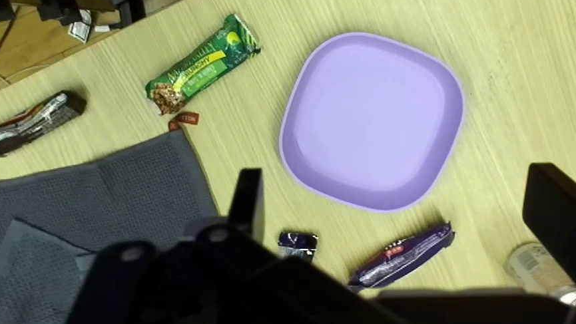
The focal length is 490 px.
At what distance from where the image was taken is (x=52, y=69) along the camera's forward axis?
536 mm

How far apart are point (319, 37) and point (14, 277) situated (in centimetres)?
46.4

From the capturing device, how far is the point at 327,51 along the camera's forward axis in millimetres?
516

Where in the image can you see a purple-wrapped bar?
(403, 257)

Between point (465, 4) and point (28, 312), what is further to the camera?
point (28, 312)

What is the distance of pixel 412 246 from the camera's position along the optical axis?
56.2 cm

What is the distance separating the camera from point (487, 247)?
1.916 feet

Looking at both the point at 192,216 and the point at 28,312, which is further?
the point at 28,312

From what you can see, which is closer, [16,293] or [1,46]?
[16,293]

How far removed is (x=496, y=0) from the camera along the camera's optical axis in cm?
50.0

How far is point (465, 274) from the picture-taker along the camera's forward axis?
23.46 inches

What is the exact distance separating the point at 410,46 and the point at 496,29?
0.103 meters

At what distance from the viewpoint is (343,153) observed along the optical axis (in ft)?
1.817

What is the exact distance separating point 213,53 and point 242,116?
8.0 cm

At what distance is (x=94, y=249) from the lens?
59.5 cm

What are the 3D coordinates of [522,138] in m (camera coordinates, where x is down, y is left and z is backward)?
(-0.027, -0.266, -0.543)

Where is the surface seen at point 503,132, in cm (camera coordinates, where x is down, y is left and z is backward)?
(-3.4, -24.4, -54.2)

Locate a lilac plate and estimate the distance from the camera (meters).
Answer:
(372, 123), 0.543 meters

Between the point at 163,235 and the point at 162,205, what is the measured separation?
0.038 m
